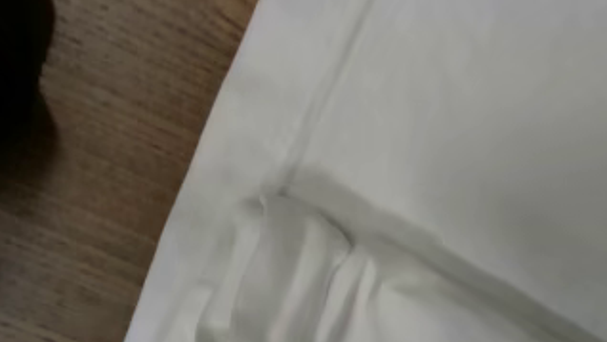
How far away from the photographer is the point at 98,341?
0.583ft

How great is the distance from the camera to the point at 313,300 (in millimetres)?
174

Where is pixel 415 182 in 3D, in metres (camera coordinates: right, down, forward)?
(0.031, 0.003, 0.170)

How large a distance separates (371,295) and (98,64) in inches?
3.74

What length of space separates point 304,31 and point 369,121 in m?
0.029

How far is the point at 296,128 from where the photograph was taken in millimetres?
170

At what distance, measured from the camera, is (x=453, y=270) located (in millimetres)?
172

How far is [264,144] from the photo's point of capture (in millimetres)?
171

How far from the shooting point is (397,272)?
17.3 cm

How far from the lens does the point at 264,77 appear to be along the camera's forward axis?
0.169m

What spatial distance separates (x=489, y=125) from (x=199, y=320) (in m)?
0.097

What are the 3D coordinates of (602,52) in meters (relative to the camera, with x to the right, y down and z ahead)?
(0.082, -0.033, 0.165)

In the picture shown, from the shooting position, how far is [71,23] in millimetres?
170

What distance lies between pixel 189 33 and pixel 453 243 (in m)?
0.090

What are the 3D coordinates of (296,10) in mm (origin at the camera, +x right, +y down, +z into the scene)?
(-1, -41, 167)

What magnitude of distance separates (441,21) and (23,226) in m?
0.124

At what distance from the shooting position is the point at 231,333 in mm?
176
